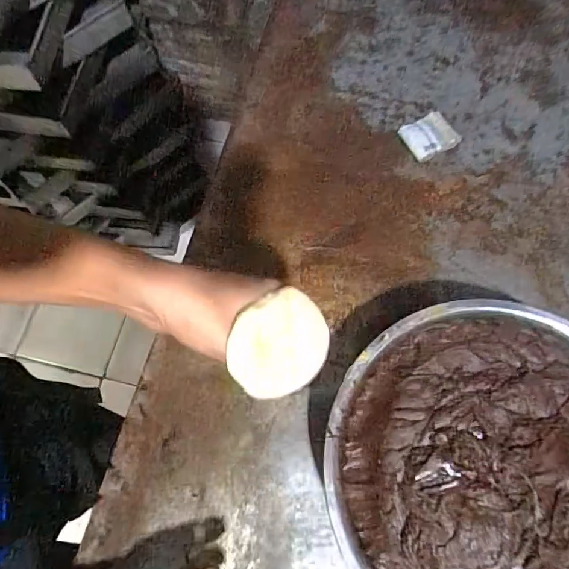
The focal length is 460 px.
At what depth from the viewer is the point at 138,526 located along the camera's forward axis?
22.42 inches

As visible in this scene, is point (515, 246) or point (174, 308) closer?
point (174, 308)

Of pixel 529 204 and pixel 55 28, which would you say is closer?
pixel 529 204

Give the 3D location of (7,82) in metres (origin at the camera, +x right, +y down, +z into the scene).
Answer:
(-0.504, -0.367, 0.831)

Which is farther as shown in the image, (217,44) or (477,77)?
(217,44)

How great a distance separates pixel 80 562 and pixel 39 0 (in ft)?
2.999

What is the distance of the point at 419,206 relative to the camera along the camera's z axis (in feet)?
2.357

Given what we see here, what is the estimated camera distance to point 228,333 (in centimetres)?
31.3

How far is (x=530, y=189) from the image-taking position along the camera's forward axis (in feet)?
2.373

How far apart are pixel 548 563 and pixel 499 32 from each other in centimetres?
85.8

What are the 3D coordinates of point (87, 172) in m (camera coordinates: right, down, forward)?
(-0.445, -0.253, 1.031)

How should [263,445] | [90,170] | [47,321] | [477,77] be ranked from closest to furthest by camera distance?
[263,445] → [477,77] → [90,170] → [47,321]

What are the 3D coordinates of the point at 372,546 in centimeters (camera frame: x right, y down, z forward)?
(9.0, 27.0, 47.0)

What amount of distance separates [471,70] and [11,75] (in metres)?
0.828

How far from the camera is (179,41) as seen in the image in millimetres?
1344

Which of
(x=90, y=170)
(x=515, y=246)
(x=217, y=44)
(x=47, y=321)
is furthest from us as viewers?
(x=47, y=321)

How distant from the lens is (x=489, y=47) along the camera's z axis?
2.758ft

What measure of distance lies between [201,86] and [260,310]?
131.9 cm

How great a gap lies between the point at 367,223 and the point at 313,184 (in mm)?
109

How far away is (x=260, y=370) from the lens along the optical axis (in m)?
0.321

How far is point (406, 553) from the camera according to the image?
1.504ft

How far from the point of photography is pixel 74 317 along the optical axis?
1.457 m

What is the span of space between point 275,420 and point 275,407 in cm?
1.6
